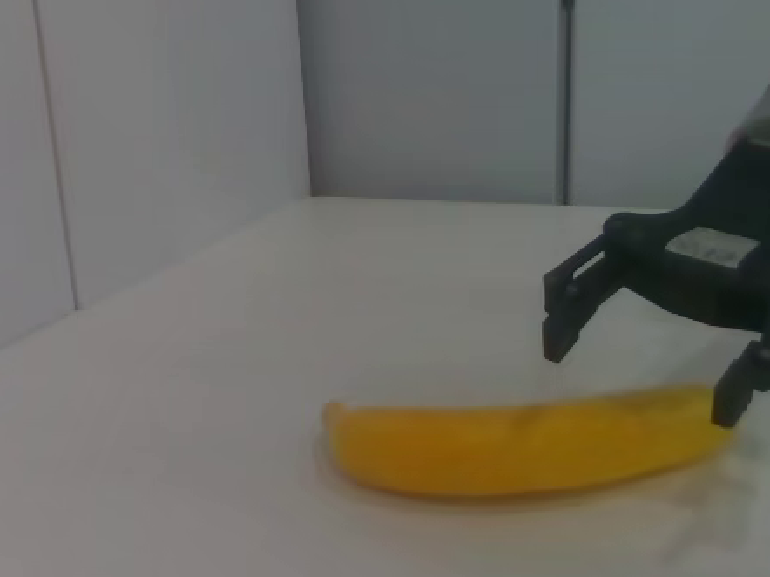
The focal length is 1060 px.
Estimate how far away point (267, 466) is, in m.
0.490
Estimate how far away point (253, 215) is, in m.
0.928
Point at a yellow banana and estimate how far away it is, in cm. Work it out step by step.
Pixel: (525, 448)
Opposite edges: (331, 455), (730, 435)
Apparent size = sqrt((730 - 331)^2 + (455 - 435)^2) = 400 px
True size ≈ 17.1 cm
Distance = focal length * true size / apparent size = 1060 * 17.1 / 400 = 45.3 cm
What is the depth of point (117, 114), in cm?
75.6
